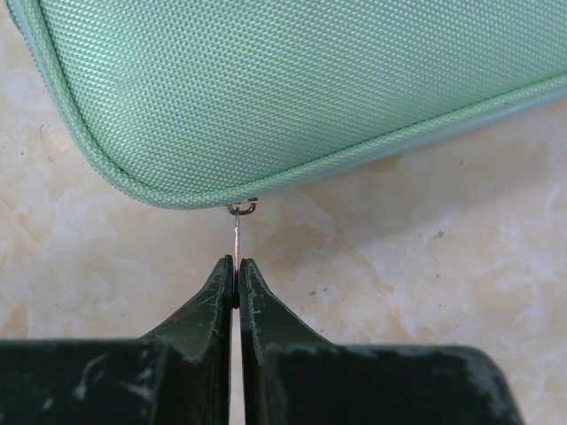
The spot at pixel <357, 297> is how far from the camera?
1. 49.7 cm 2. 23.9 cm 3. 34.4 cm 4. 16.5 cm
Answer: 2
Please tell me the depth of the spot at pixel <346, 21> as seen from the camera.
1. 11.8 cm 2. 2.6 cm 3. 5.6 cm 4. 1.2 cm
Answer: 1
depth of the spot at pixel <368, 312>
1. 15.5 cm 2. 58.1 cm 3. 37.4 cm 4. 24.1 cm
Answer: 4
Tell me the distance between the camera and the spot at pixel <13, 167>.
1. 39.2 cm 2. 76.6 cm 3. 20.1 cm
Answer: 3
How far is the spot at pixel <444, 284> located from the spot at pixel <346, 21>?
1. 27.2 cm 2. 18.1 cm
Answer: 2
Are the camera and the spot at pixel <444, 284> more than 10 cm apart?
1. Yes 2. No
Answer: 1
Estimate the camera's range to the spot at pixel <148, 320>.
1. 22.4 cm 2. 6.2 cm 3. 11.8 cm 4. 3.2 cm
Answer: 1
